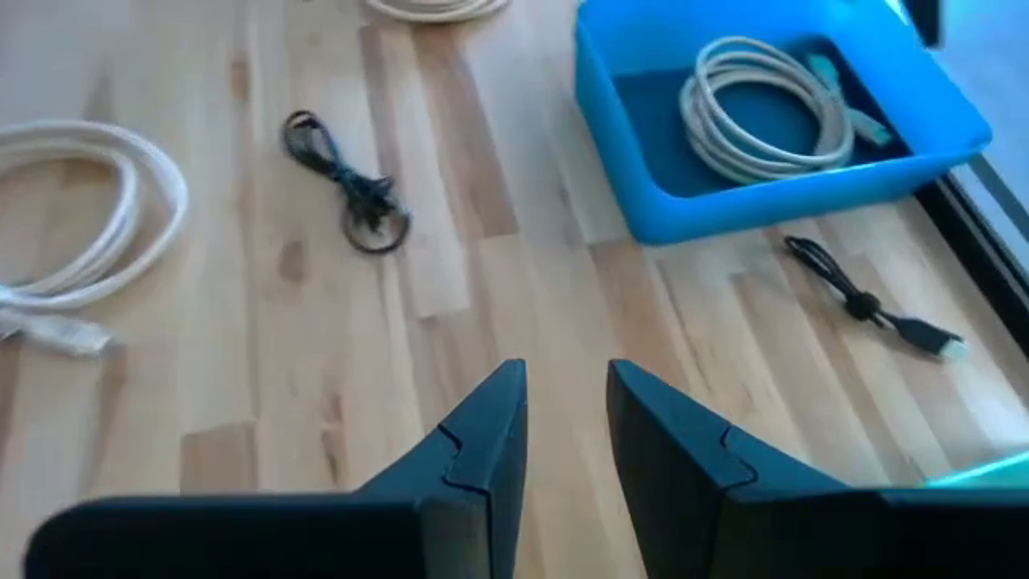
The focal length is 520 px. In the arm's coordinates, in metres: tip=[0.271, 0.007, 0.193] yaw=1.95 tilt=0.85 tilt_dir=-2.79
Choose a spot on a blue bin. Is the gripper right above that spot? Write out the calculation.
Blue bin: pixel (640, 37)
Where the gripper would land: (530, 496)
Offset right in the picture: about 0.087 m
Offset up in the picture: about 0.345 m
Picture right, in the arm's axes = (cos(yaw), sin(yaw)) = (cos(1.95), sin(1.95)) = (-0.370, 0.929)
Picture up, in the arm's axes = (-sin(yaw), cos(yaw)) = (-0.929, -0.370)
Move = offset right * picture right + offset up * picture up = 0.087 * (-0.370, 0.929) + 0.345 * (-0.929, -0.370) = (-0.353, -0.047) m
Goal = tip + move = (0.271, 0.007) + (-0.353, -0.047) = (-0.082, -0.040) m
Distance to move = sqrt((-0.353)^2 + (-0.047)^2) = 0.356 m
Lined up (within 0.02 m)? 0.356 >= 0.02, so no
